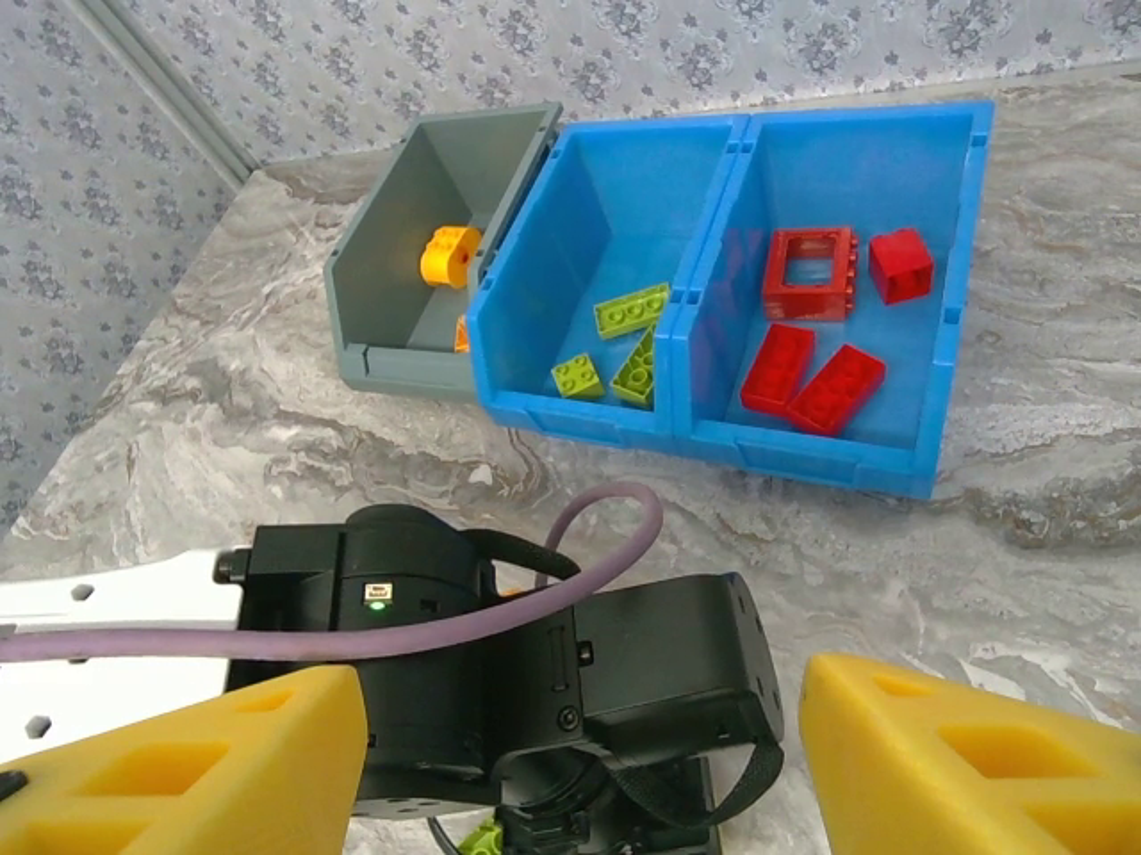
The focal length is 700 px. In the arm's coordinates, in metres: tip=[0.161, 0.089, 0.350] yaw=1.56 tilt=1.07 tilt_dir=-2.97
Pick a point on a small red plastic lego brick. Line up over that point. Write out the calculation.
Small red plastic lego brick: at (849, 378)
Where the gripper would land: (791, 842)
Offset right in the picture ≈ 0.086 m
Offset up in the picture ≈ 0.261 m
Picture right, in the arm's axes = (cos(yaw), sin(yaw)) = (cos(1.56), sin(1.56)) = (0.011, 1.000)
Picture up, in the arm's axes = (-sin(yaw), cos(yaw)) = (-1.000, 0.011)
Move = offset right · picture right + offset up · picture up = 0.086 · (0.011, 1.000) + 0.261 · (-1.000, 0.011) = (-0.260, 0.089) m
New position = tip + move = (0.161, 0.089) + (-0.260, 0.089) = (-0.099, 0.178) m
Distance to move = √((-0.260)² + 0.089²) = 0.275 m
Lined up before moving (within 0.02 m)? 0.275 ≥ 0.02, so no
